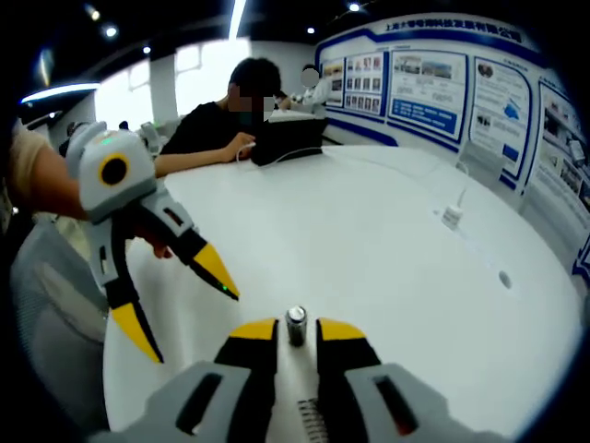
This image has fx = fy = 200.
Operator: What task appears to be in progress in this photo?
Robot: A gripper appears to be grasping or positioning a small metallic object at a table.
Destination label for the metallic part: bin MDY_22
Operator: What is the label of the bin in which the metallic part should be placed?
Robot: The metallic part should be placed in bin MDY_22.
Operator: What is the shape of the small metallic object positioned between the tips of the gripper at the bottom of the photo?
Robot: The small metallic object is cylindrical.
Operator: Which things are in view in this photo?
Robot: Table, two grippers, metallic cylinder, seated person, dark device, cables, wall panels, lights
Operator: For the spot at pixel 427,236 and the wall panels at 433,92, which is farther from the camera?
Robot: the wall panels at 433,92
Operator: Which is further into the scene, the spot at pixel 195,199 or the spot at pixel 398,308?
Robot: the spot at pixel 195,199
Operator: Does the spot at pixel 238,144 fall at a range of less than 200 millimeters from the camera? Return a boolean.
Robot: false
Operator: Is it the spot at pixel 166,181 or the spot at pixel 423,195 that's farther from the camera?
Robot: the spot at pixel 166,181
